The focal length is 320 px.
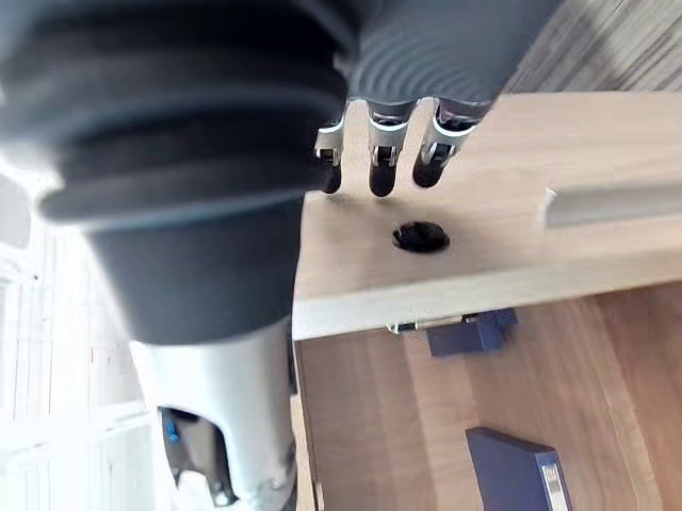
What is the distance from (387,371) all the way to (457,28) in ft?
2.000

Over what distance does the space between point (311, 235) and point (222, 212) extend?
0.088m

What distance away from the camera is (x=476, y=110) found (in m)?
0.095

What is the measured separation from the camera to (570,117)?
200 mm

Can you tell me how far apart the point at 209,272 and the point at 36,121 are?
0.030 meters

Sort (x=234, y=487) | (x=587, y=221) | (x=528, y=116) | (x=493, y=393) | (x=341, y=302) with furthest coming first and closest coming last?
(x=493, y=393), (x=528, y=116), (x=587, y=221), (x=341, y=302), (x=234, y=487)

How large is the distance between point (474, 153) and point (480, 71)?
108 mm

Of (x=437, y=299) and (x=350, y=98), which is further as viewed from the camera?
(x=437, y=299)

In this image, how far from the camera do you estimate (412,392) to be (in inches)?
23.90

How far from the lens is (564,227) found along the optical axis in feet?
0.469

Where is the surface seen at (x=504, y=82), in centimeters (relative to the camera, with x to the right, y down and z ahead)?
(4.2, -4.5, 7.8)

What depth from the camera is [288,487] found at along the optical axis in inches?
2.75

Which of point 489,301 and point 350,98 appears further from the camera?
point 489,301

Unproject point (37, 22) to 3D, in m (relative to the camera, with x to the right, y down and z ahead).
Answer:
(-0.036, -0.030, 0.038)

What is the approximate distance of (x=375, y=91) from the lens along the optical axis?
75mm

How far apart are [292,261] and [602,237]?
0.491 ft

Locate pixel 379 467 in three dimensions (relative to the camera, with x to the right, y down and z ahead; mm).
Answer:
(84, 350, 557)

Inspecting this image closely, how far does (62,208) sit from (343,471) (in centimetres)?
61.8

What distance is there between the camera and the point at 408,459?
56.7cm

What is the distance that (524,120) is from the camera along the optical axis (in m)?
0.194

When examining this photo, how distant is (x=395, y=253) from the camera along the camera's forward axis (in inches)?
4.96

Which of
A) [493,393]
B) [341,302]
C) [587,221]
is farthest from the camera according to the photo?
[493,393]

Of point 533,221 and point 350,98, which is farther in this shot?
point 533,221
